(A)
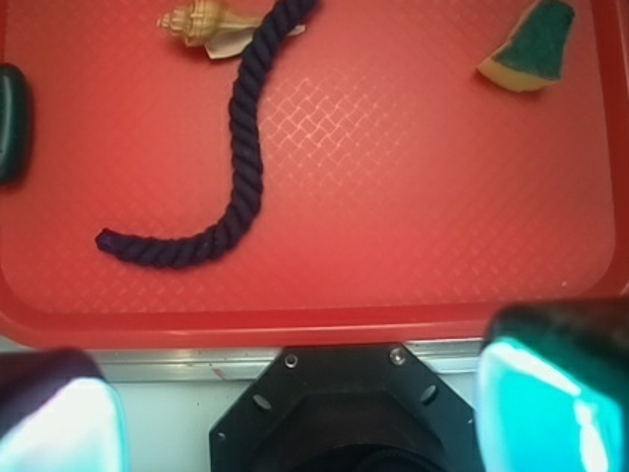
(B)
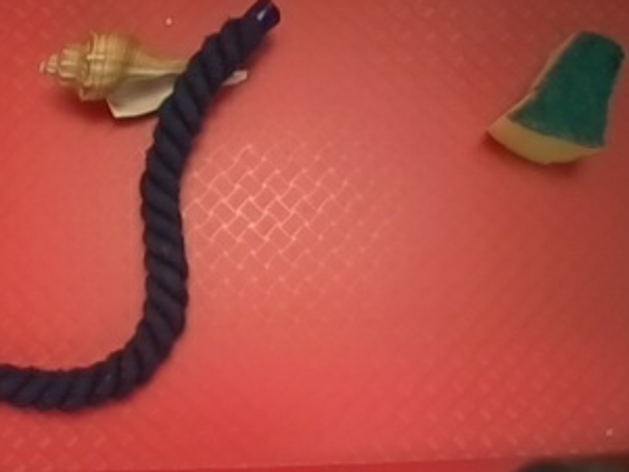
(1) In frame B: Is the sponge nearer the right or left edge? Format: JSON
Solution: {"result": "right"}
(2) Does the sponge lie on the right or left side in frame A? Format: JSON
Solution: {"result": "right"}
